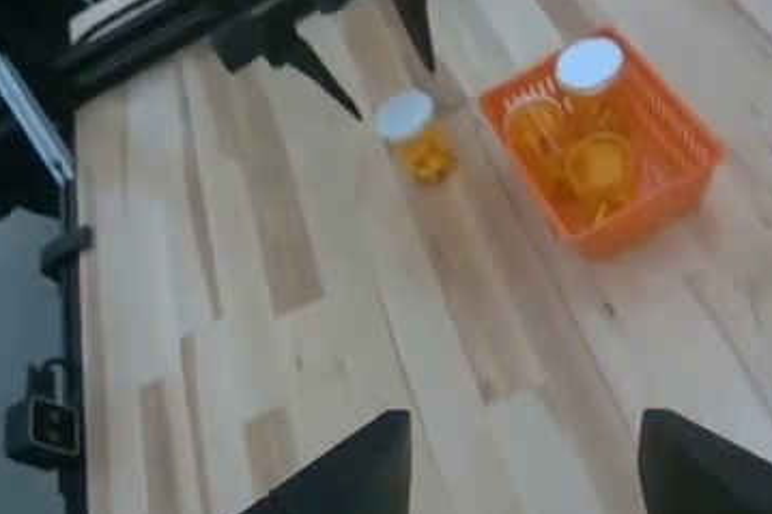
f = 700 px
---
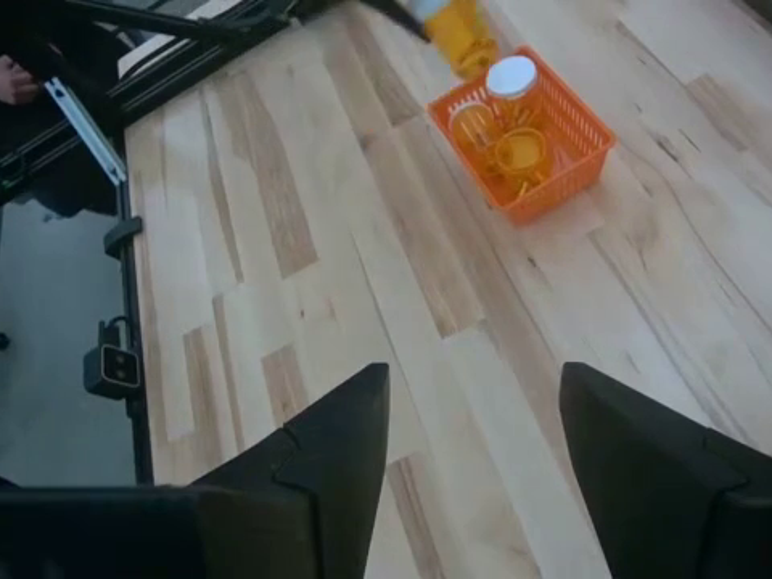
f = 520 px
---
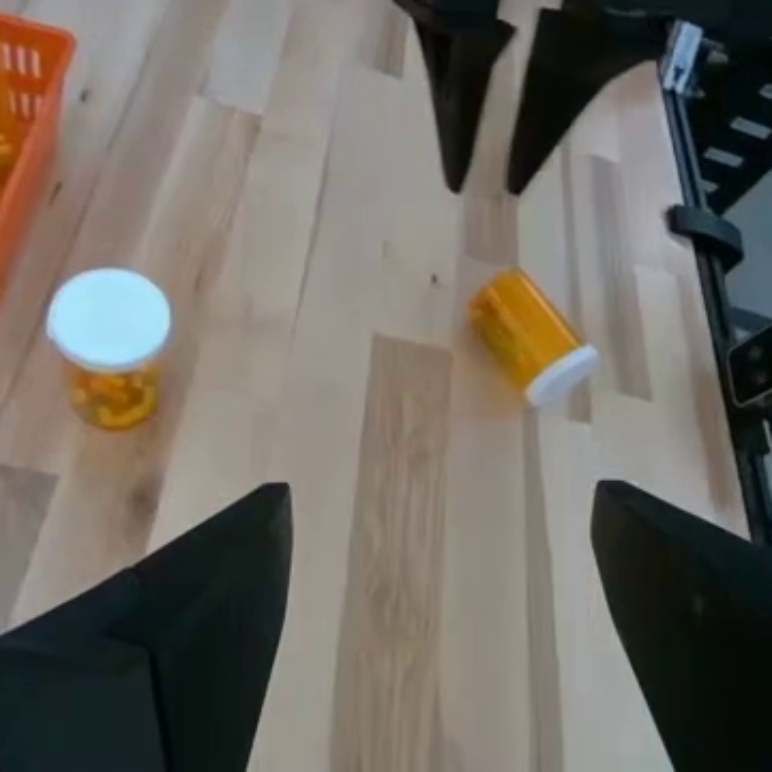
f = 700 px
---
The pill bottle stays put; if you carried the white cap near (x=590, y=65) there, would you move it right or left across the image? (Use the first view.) Left
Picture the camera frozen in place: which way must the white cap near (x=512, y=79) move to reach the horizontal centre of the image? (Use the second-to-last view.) Left
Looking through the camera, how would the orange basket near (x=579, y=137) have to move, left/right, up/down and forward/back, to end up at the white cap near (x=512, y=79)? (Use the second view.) Left: 6.3 cm / up: 4.9 cm / back: 0.9 cm
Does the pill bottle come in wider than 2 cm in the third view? Yes
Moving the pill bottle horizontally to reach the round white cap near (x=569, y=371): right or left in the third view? Right
